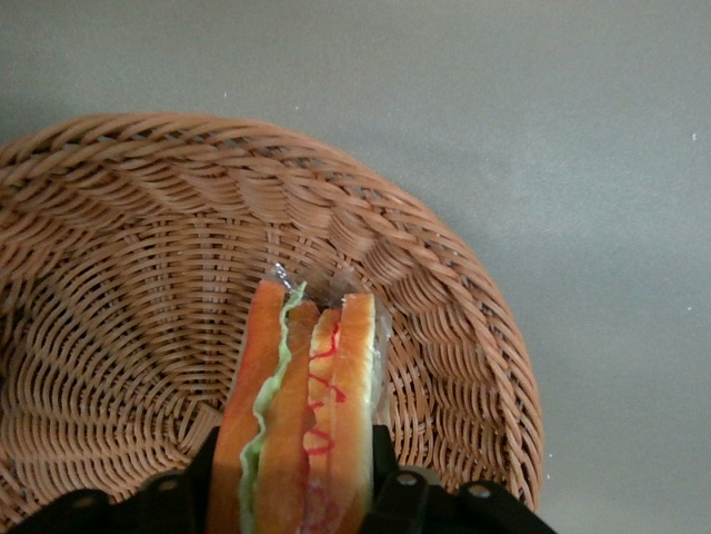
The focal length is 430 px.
the sandwich at (301, 412) distance from lens - 131 millimeters
depth to the round reddish-brown wicker basket at (123, 267) - 189 millimeters
Euclidean pixel (406, 437)–the round reddish-brown wicker basket at (123, 267) - 154 millimeters
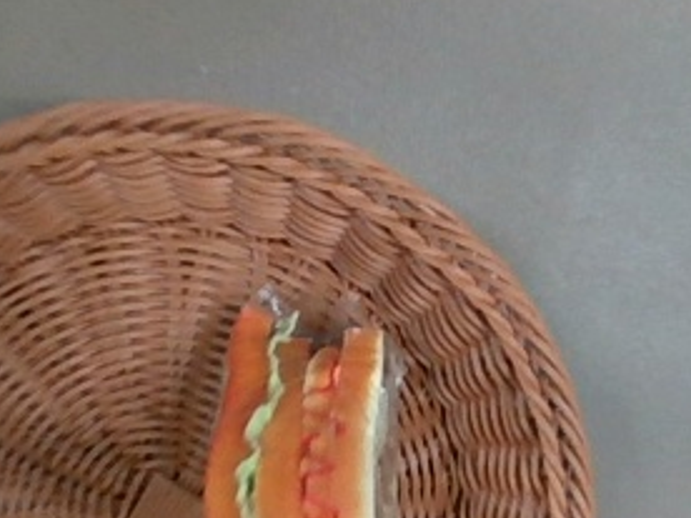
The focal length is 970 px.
the sandwich at (296, 499) distance from lens - 251 millimeters
depth to pixel (529, 118) - 362 millimeters
Euclidean pixel (184, 444)–the sandwich at (296, 499) - 100 millimeters
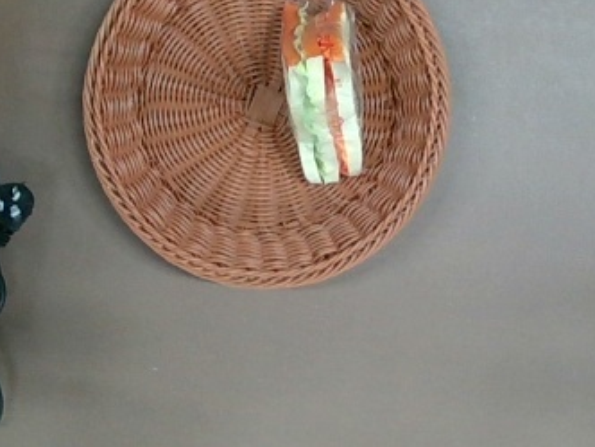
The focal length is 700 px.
the sandwich at (323, 92) distance from lens - 490 millimeters
depth to pixel (115, 395) - 631 millimeters
Euclidean the basket at (189, 119)–the sandwich at (323, 92) - 142 millimeters
